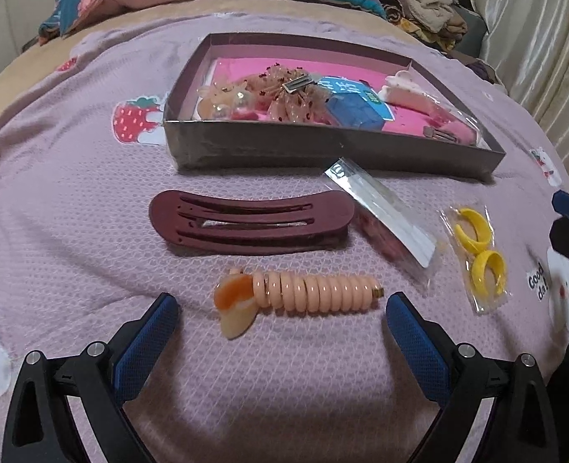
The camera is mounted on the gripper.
For this image, determine the depth of the spot at pixel (132, 314).
approx. 10.7 centimetres
For this image, determine the depth of the spot at pixel (347, 358).
approx. 11.1 centimetres
For this image, determine the depth of the spot at pixel (284, 196).
approx. 15.6 centimetres
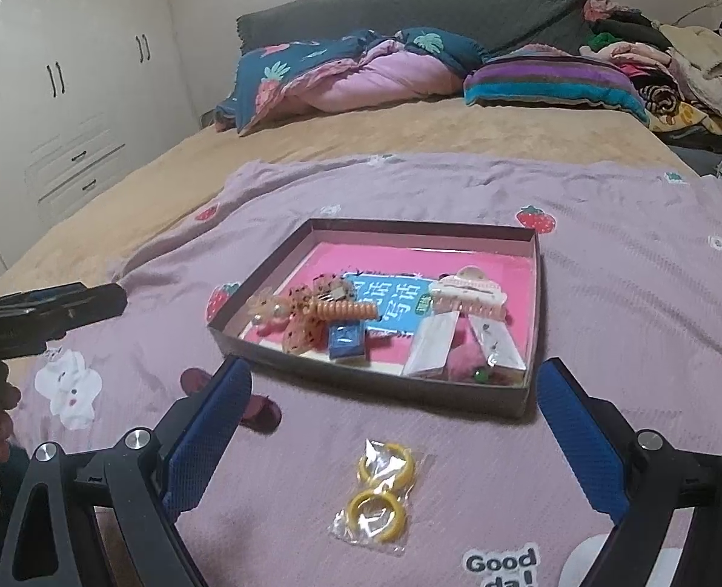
For this image, determine the depth of the spot at pixel (514, 563).
approx. 17.4 centimetres
For this image, determine the depth of the spot at pixel (477, 487).
approx. 22.2 centimetres
For this image, determine the depth of the spot at pixel (288, 340).
approx. 36.2 centimetres
